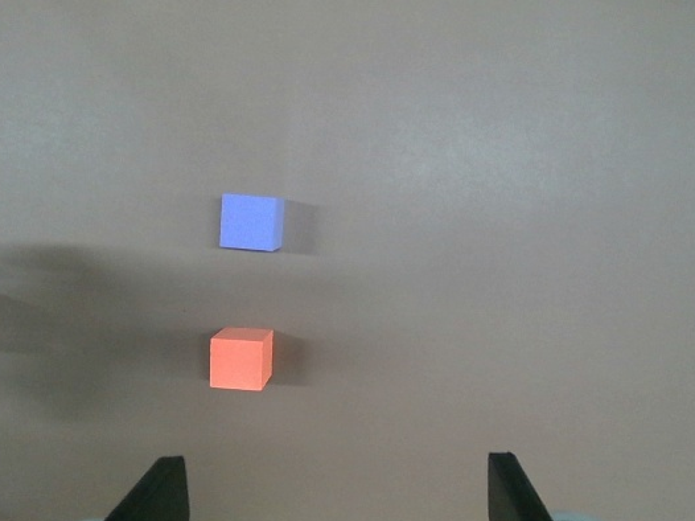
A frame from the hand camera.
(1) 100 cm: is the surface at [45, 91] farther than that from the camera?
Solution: no
